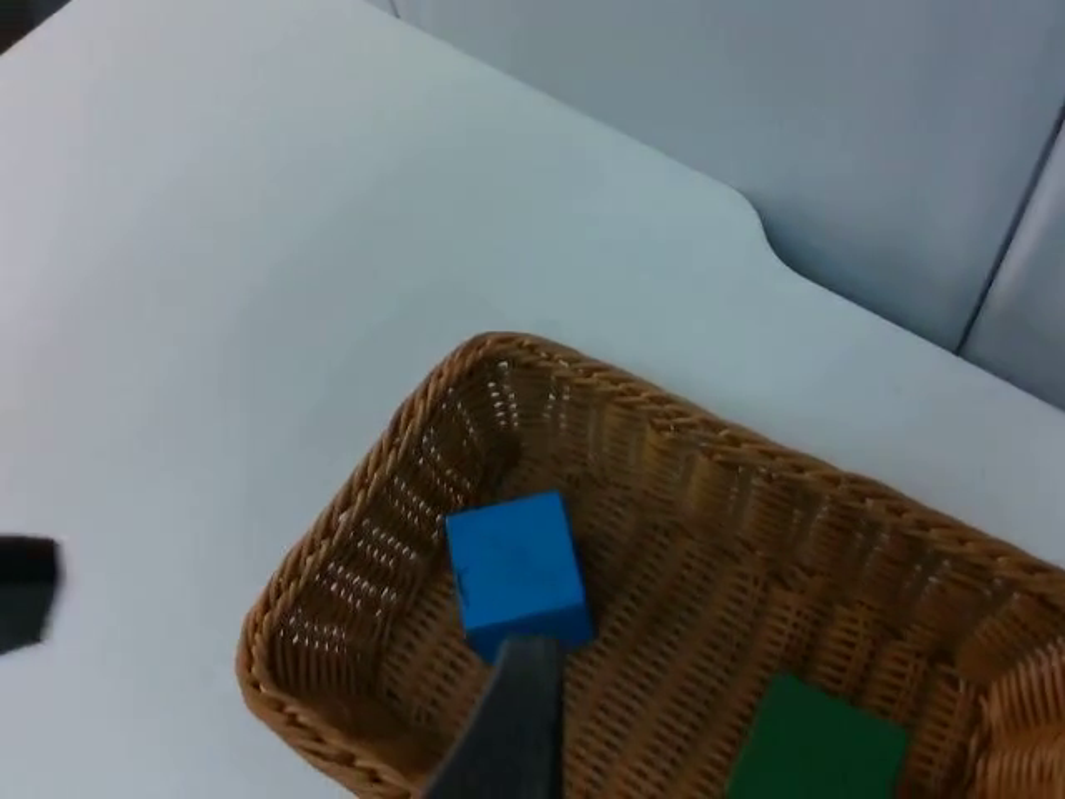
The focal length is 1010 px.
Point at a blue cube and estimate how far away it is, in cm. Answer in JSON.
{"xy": [516, 568], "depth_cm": 39.8}
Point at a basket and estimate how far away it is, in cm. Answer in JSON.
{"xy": [350, 510], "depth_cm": 41.7}
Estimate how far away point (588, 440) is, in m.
0.457
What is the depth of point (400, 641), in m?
0.441
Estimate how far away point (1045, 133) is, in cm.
39.9
